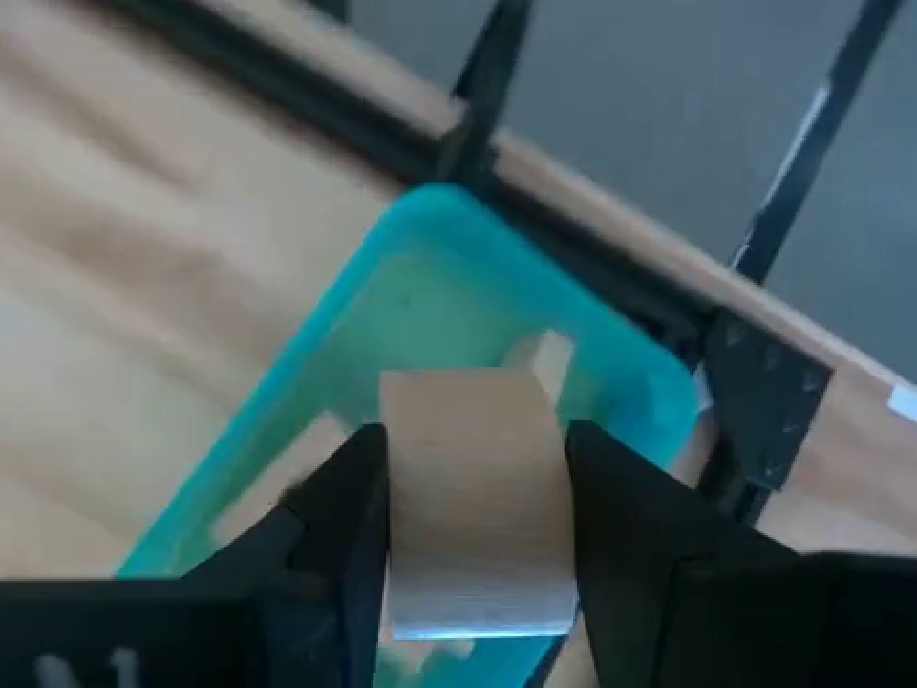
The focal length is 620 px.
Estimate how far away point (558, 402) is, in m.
0.270
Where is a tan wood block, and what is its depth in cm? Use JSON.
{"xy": [474, 501], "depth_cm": 9.4}
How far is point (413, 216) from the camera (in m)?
0.211
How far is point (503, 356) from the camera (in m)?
0.270
